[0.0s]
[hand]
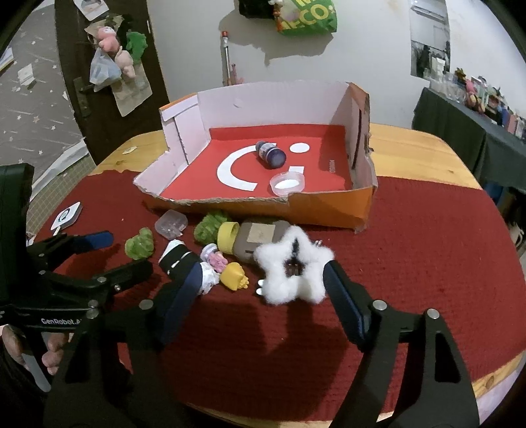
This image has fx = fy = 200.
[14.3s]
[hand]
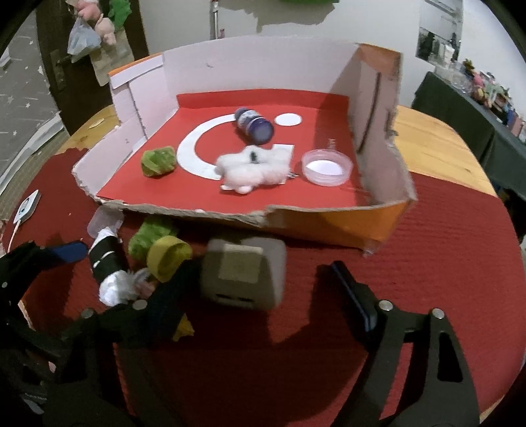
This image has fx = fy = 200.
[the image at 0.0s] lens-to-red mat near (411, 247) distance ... 0.161 m
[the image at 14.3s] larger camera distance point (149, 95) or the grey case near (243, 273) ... point (149, 95)
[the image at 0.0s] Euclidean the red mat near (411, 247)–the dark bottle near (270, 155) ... 0.211 m
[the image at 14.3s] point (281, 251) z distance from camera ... 0.114 m
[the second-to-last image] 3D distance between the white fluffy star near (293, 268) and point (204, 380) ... 0.116 m
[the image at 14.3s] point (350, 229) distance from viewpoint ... 0.094 m
